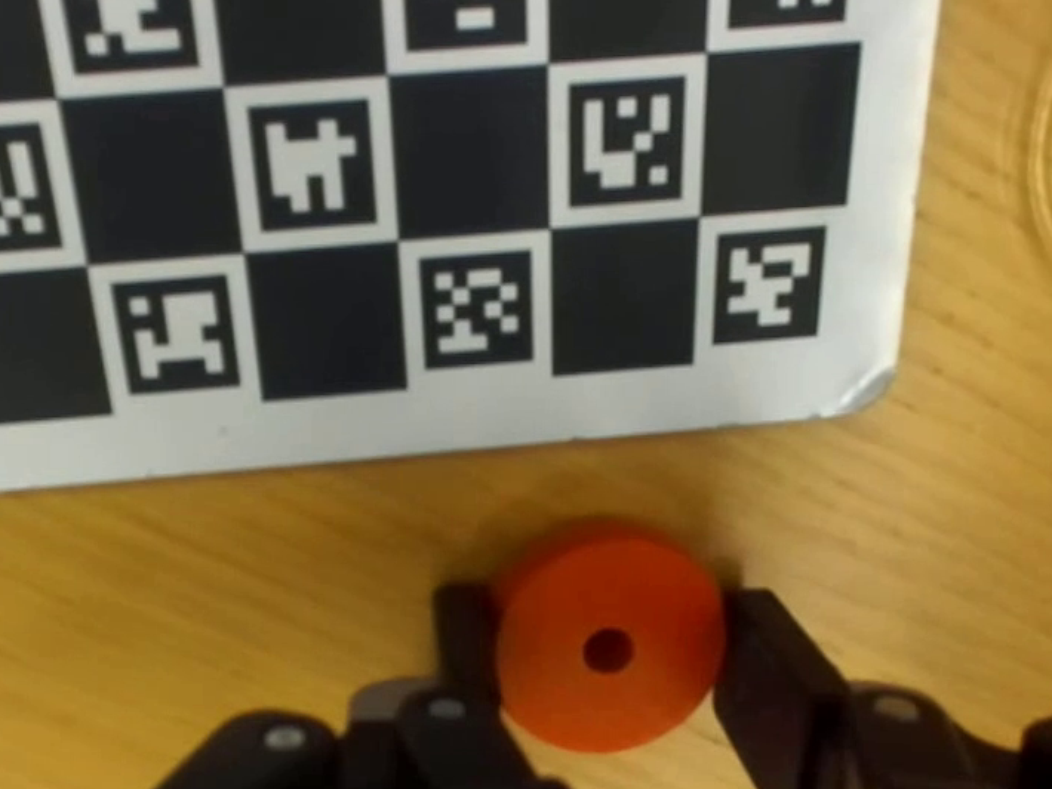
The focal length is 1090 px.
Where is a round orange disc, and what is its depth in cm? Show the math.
Location: (609, 620)
Opposite edges: (604, 518), (617, 753)
Apparent span = sqrt((617 - 604)**2 + (753 - 518)**2) = 235 px
True span ~ 3.7 cm
Depth = focal length * true span / apparent span = 1090 * 3.7 / 235 = 17.2 cm
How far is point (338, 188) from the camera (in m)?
0.14
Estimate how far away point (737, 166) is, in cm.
14.2
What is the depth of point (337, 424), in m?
0.15
